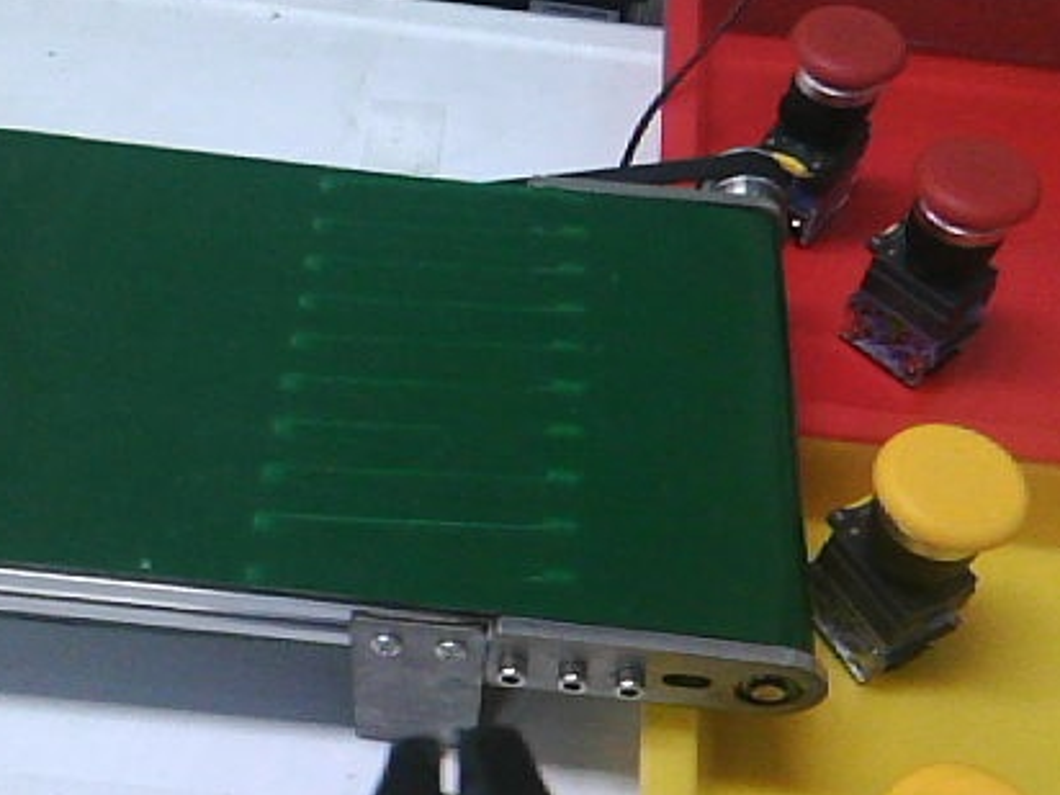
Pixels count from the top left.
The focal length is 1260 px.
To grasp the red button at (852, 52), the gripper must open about 3.5 cm.
